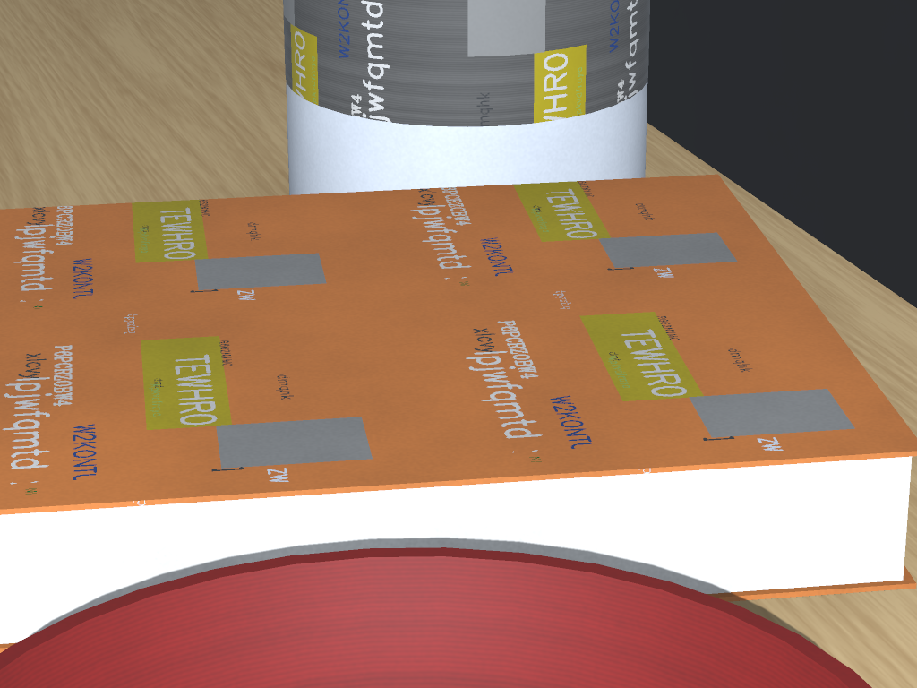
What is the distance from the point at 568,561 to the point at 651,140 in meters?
0.324

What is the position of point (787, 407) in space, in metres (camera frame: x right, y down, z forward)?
(0.060, 0.011, 0.454)

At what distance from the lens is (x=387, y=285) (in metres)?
0.512

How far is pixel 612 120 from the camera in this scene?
584 mm

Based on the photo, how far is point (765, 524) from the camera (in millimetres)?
439

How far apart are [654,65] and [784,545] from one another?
1001mm

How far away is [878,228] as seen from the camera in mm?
1196

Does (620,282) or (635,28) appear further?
(635,28)

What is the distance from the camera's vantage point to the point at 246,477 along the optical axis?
427 mm

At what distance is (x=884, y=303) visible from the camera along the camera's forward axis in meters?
0.576

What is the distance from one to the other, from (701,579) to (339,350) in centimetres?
8.6

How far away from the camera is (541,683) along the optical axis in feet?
1.237

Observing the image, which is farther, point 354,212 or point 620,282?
point 354,212

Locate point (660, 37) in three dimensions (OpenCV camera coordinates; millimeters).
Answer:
(113, -172, 1408)

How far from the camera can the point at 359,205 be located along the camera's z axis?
0.558m

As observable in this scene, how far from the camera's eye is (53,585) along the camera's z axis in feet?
1.391

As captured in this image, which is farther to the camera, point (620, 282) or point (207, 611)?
point (620, 282)

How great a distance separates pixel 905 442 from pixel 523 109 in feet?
0.526

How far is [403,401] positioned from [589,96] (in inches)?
5.62

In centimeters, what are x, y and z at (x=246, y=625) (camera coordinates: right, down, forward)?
(-3.2, 4.2, 37.7)

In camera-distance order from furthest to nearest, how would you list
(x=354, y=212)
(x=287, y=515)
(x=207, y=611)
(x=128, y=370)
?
(x=354, y=212) > (x=128, y=370) > (x=287, y=515) > (x=207, y=611)

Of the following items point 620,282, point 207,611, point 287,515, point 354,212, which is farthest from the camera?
point 354,212
